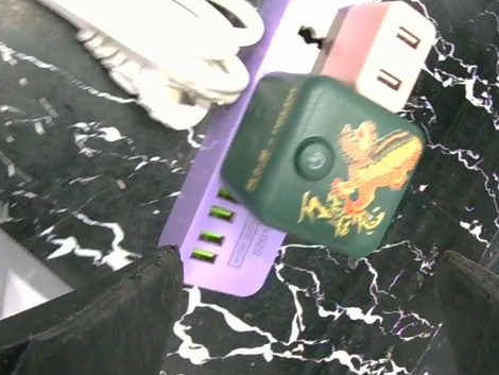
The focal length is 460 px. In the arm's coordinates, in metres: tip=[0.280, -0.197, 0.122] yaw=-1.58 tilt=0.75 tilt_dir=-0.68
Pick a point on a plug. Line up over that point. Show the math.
Plug: at (380, 43)
Going straight down, the gripper lands at: (228, 199)
Offset right in the image ≈ 0.049 m
Offset up in the image ≈ 0.067 m
Image right, in the arm's axes = (cos(yaw), sin(yaw)) = (cos(-1.58), sin(-1.58)) = (-0.009, -1.000)
Image up, in the arm's axes = (-sin(yaw), cos(yaw)) = (1.000, -0.009)
Move = offset right × image right + offset up × image up = 0.049 × (-0.009, -1.000) + 0.067 × (1.000, -0.009) = (0.067, -0.050) m
Target = tip + move = (0.280, -0.197) + (0.067, -0.050) = (0.347, -0.247) m
Distance to move = √(0.067² + (-0.050)²) = 0.084 m
Lined up before moving (within 0.02 m)? 0.084 ≥ 0.02, so no
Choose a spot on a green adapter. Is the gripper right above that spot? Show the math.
Green adapter: at (324, 154)
Going straight down, the gripper lands at: (228, 199)
Offset right in the image ≈ 0.015 m
Offset up in the image ≈ 0.030 m
Image right, in the arm's axes = (cos(yaw), sin(yaw)) = (cos(-1.58), sin(-1.58)) = (-0.009, -1.000)
Image up, in the arm's axes = (-sin(yaw), cos(yaw)) = (1.000, -0.009)
Move = offset right × image right + offset up × image up = 0.015 × (-0.009, -1.000) + 0.030 × (1.000, -0.009) = (0.030, -0.015) m
Target = tip + move = (0.280, -0.197) + (0.030, -0.015) = (0.310, -0.212) m
Distance to move = √(0.030² + (-0.015)²) = 0.034 m
Lined up (within 0.02 m)? 0.034 ≥ 0.02, so no
